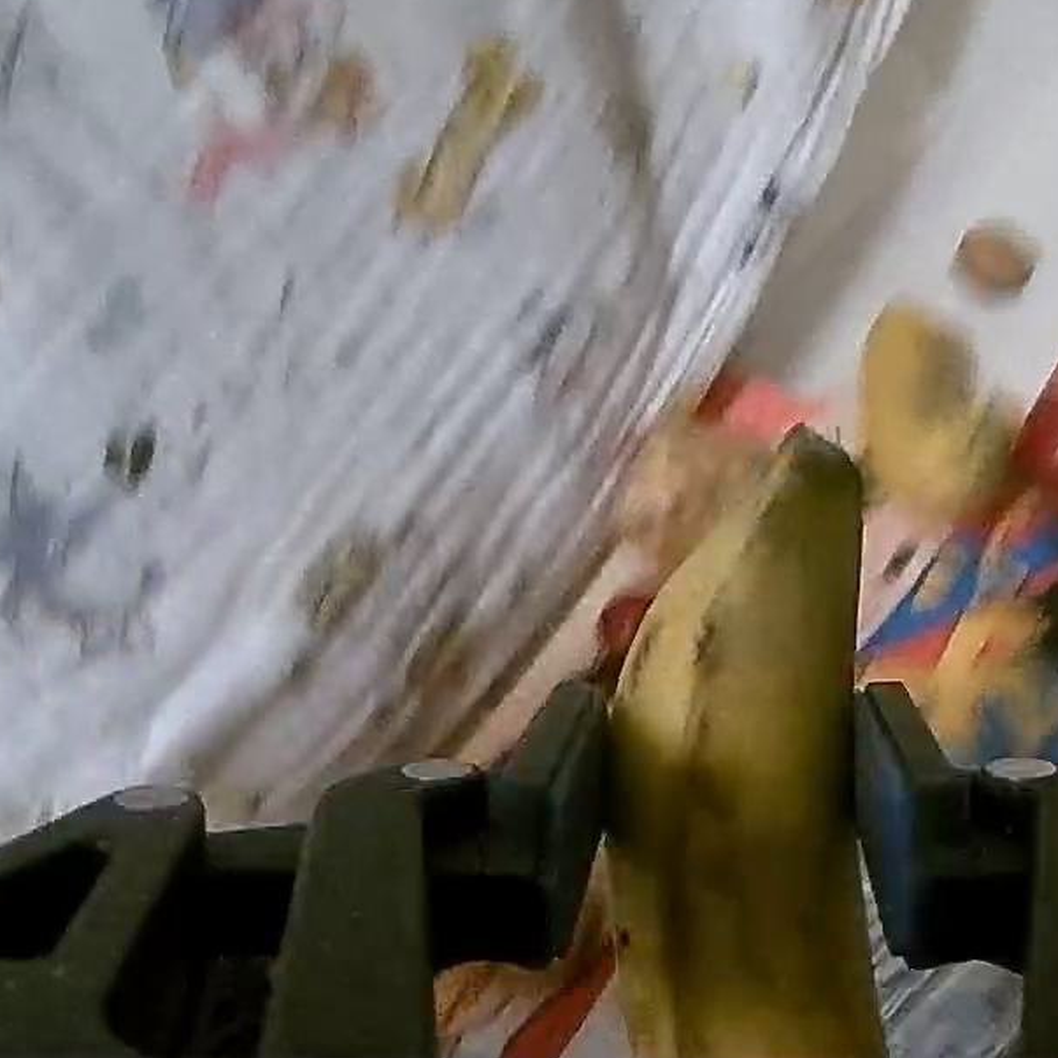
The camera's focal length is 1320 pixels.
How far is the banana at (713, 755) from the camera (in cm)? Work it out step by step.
Real size ≈ 2.3 cm
Edge pixels: (612, 759), (850, 750)
Apparent size = √((850 − 612)² + (759 − 750)²) = 238 px
Depth = focal length × real size / apparent size = 1320 × 2.3 / 238 = 12.8 cm
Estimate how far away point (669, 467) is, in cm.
41.5
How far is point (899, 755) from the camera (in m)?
0.111
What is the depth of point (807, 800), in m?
0.118
